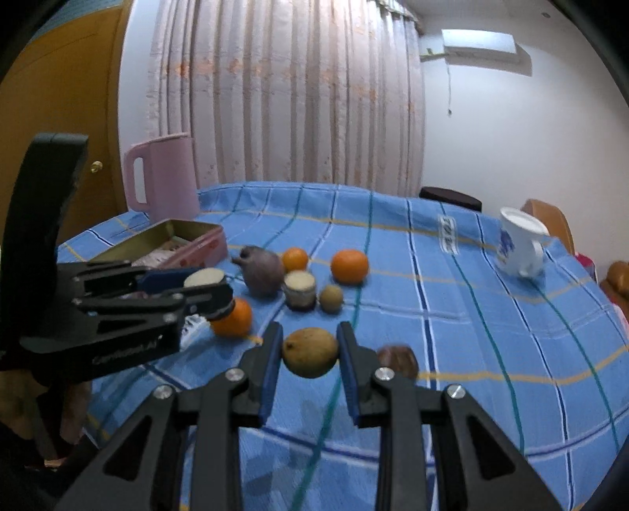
Along the viewing direction, how far away is pixel (177, 377)?
160 millimetres
Can the camera see the round yellow-brown fruit right now?
yes
